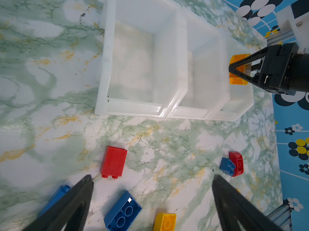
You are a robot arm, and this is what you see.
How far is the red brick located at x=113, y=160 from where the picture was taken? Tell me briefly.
Around 203 mm.

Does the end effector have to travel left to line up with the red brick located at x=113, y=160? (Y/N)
Y

